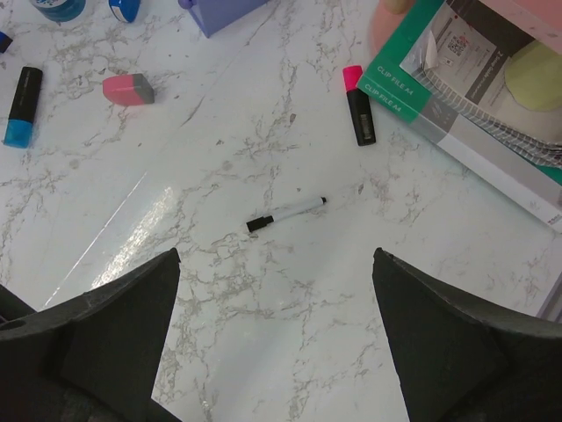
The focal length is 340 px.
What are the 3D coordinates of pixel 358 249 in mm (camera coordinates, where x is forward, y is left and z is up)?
(437, -101, -48)

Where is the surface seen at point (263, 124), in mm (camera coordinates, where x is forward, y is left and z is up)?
(451, 20, 114)

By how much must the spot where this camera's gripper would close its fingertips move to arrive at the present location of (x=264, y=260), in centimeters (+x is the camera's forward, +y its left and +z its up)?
(28.1, 1.6, -4.0)

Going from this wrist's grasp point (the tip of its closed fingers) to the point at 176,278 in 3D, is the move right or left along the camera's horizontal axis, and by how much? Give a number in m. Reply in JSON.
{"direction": "left", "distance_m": 0.042}

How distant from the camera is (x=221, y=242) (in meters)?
0.431

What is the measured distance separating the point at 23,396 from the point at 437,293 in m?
0.097

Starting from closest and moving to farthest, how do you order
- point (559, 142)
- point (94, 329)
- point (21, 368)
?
1. point (21, 368)
2. point (94, 329)
3. point (559, 142)

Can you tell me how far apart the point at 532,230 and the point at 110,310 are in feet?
1.716

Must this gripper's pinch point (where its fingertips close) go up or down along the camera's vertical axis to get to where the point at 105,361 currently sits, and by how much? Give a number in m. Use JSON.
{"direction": "down", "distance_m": 0.017}

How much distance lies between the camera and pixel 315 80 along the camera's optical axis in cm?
46.1

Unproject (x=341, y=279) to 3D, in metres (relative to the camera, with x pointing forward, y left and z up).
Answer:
(0.432, -0.077, -0.085)

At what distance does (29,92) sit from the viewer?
0.430 m

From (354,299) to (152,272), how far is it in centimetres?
35.2

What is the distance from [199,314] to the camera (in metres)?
0.420

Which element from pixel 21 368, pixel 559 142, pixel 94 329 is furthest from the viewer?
pixel 559 142

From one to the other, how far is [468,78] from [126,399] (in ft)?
1.557

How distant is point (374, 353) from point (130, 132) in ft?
1.370

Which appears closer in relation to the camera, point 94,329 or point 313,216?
point 94,329

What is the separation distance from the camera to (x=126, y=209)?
1.414 feet

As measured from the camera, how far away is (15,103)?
42.6cm

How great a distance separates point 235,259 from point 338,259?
0.424ft

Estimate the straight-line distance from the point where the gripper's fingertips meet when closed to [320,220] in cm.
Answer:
29.5

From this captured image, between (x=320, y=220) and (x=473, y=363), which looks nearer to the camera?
(x=473, y=363)

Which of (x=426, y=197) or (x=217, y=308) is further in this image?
(x=426, y=197)

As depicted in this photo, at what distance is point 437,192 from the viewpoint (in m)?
0.450

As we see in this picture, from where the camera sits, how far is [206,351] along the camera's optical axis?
41.5 cm

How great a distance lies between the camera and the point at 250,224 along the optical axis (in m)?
0.425
